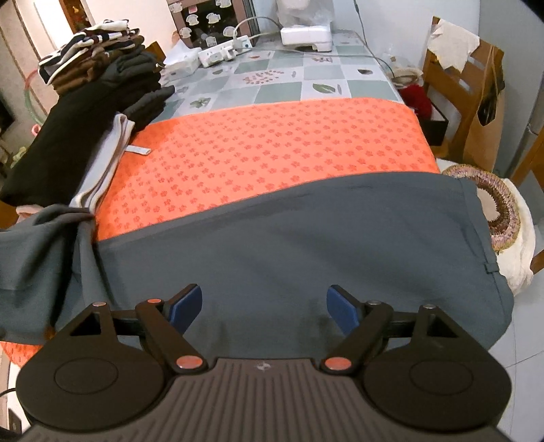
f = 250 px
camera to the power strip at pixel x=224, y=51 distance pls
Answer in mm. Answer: It's 658 mm away.
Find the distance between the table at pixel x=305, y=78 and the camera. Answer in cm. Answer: Depth: 50.5 cm.
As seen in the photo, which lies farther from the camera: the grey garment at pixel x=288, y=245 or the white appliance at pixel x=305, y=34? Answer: Farther: the white appliance
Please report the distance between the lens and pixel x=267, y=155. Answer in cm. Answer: Roughly 36.0 cm from the viewpoint.
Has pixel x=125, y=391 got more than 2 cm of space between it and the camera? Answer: yep
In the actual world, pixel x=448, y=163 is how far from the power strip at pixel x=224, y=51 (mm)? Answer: It's about 849 mm.
